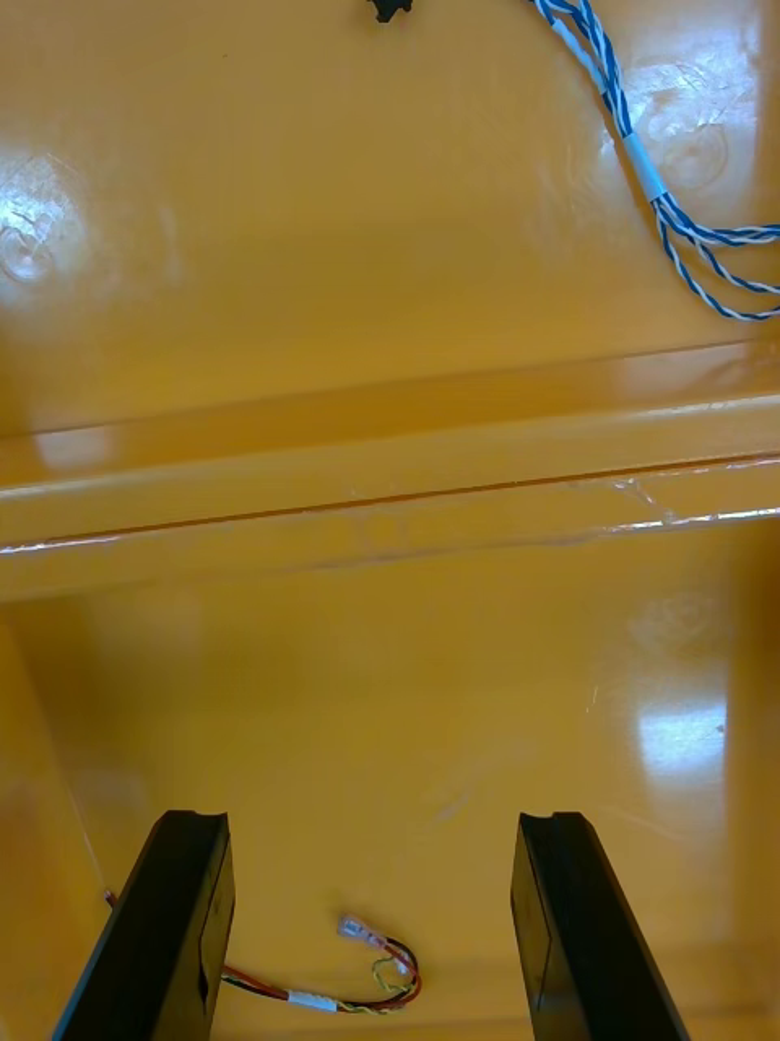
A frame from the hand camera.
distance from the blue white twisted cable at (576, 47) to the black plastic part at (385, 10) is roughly 54 millimetres
